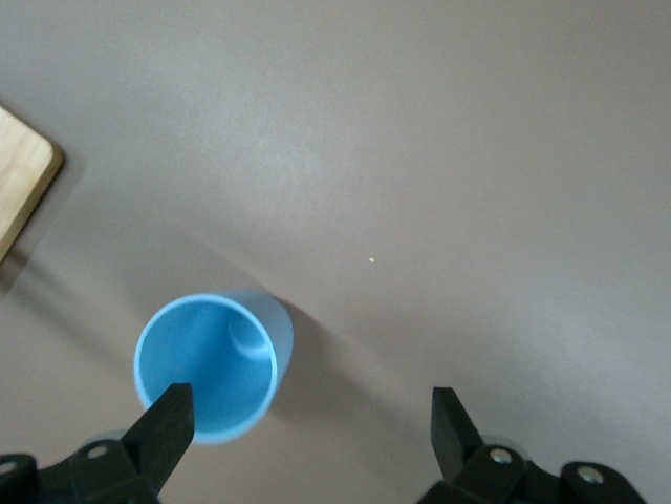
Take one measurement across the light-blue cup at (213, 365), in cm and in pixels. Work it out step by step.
Physical size ~ 8.0 cm
Edge pixels: (213, 293), (213, 443)
Size in the image = 443 - 293 = 150 px
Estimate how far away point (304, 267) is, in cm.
31.3
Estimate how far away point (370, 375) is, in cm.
31.2
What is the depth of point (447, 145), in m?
0.302
